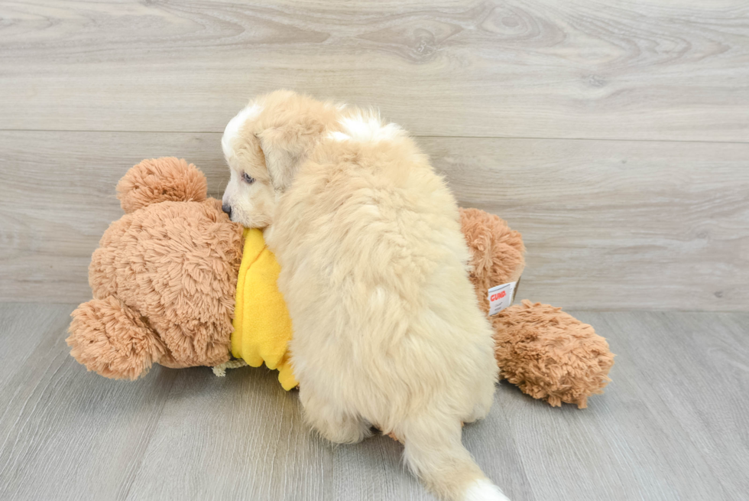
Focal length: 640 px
Let me know the depth of the yellow fabric shirt. Use millimeters.
Answer:
roughly 500 millimetres
Distance of the yellow fabric shirt at pixel x=261, y=312 relative to the brown teddy bear at pixel x=216, y=257, in millimeters?
Answer:
roughly 55 millimetres
How long is the brown teddy bear, in millimeters?
Answer:
roughly 414 millimetres
